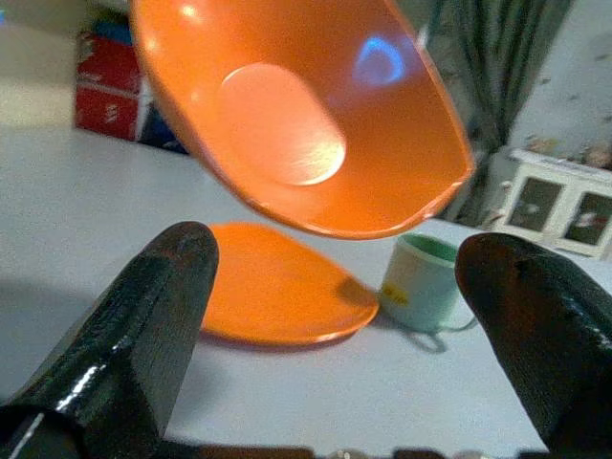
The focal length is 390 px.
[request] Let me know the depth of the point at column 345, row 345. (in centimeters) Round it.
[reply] 32 cm
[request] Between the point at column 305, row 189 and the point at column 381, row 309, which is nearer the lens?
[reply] The point at column 305, row 189
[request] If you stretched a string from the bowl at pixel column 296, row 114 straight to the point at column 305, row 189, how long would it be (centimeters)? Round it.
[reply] 6 cm
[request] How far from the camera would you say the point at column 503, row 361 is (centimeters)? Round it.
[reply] 9 cm
